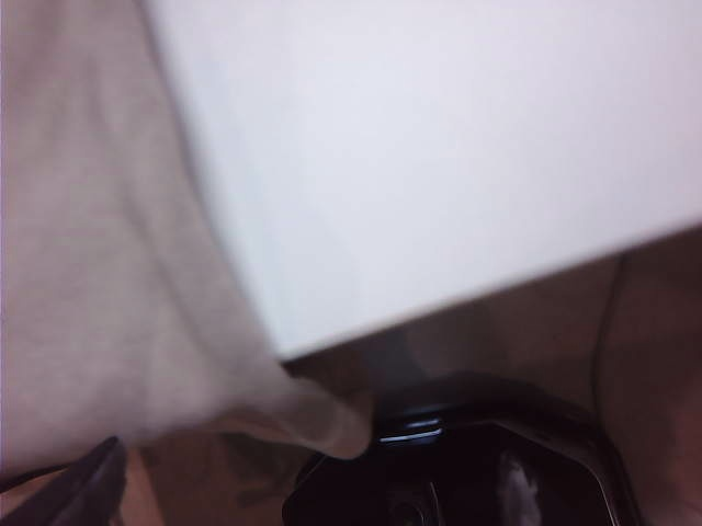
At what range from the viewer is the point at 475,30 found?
7.4 cm

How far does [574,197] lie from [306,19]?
53 mm

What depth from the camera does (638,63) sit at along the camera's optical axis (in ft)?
0.21

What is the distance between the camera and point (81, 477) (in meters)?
0.08

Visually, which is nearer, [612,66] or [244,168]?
[612,66]

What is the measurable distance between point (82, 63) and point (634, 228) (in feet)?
0.36

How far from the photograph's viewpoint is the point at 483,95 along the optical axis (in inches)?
2.89

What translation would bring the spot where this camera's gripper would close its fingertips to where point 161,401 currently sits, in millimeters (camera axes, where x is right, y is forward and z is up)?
(-31, 5, 9)

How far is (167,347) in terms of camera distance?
3.95 inches

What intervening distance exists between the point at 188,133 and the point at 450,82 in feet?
0.17

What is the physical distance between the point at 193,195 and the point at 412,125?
45 mm

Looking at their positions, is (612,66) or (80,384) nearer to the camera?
(612,66)

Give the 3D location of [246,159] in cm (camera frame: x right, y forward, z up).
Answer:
(-2.0, 9.1, 1.9)

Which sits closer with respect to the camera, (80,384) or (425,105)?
(425,105)

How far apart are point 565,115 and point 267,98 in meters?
0.05

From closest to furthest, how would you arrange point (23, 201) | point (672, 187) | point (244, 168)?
point (672, 187) < point (244, 168) < point (23, 201)

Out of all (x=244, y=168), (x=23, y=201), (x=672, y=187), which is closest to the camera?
(x=672, y=187)

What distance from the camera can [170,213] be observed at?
0.10 m

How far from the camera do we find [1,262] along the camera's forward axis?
0.12 m

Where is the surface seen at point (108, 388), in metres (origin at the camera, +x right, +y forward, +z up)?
(-0.052, 0.105, -0.027)

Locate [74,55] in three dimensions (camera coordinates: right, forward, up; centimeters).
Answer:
(-6.1, 10.7, 4.4)

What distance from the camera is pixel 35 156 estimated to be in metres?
0.11

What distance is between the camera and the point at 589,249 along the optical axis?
0.07m

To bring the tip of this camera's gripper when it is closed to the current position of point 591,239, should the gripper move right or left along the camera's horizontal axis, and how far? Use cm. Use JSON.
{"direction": "right", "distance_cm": 4.1}

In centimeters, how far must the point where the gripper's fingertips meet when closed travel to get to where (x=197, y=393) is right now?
2.5
